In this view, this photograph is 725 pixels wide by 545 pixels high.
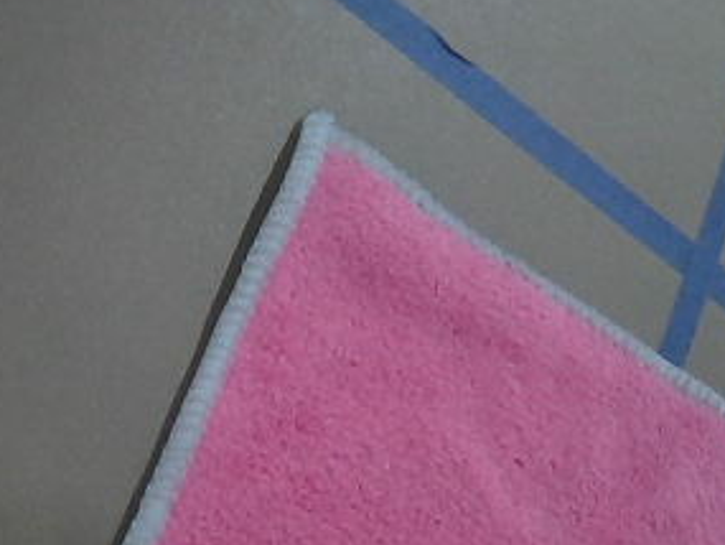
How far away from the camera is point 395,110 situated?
285 millimetres

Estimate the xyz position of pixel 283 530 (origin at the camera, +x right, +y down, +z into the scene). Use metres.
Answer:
(-0.017, 0.056, 0.253)

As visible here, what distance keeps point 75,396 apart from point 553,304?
124 millimetres

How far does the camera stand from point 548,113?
312 millimetres

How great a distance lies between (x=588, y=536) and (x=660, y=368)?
0.165ft

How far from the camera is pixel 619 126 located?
32.5 cm

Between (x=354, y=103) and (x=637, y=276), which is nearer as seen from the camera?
(x=354, y=103)

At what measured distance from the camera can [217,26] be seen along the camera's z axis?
0.860 feet

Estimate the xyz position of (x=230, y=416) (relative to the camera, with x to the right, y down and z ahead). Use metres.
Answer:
(-0.028, 0.031, 0.250)

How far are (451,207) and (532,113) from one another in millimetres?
36

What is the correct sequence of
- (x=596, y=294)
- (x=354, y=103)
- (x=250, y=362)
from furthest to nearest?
1. (x=596, y=294)
2. (x=354, y=103)
3. (x=250, y=362)

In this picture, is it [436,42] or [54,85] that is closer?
[54,85]

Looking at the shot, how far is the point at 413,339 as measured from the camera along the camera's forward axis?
0.906ft

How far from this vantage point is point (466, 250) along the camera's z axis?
0.942 ft

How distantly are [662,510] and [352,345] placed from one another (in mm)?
103

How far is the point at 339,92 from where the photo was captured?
0.277 m

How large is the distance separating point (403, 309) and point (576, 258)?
0.059 meters

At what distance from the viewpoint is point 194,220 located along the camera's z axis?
0.832 feet

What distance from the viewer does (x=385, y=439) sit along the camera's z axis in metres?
0.269

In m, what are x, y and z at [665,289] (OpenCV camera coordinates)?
(0.080, 0.005, 0.328)

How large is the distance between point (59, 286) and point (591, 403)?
0.140m

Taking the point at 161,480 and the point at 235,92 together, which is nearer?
the point at 161,480

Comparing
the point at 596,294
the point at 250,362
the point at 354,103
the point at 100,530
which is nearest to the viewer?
the point at 100,530
